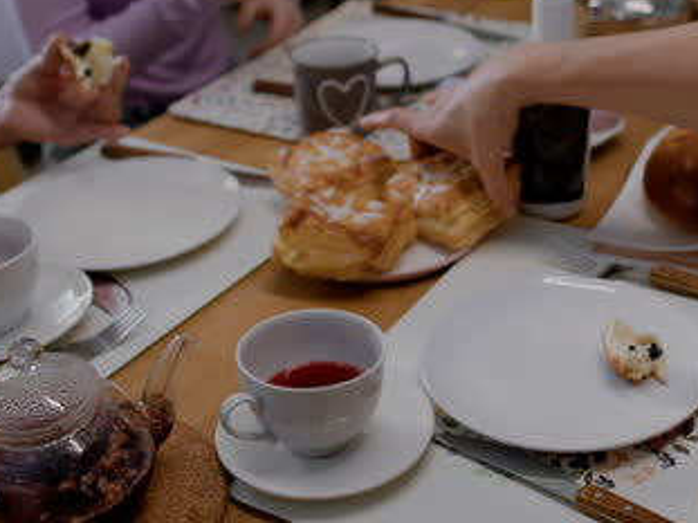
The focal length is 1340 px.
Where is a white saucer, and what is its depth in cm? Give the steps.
Position in the image: (344, 468)
Opposite edges: (232, 474), (434, 425)
Size in the image = sqrt((434 - 232)^2 + (474 - 425)^2) = 208 px
Actual size: about 15.6 cm
Depth = focal length * actual size / size in the image = 1340 * 15.6 / 208 = 100.5 cm
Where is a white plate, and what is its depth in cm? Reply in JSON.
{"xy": [559, 364], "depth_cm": 109.4}
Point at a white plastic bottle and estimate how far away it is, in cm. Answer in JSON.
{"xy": [553, 122], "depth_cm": 126.9}
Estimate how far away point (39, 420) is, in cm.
92.0
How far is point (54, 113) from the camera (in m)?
1.383
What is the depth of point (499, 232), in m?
1.280
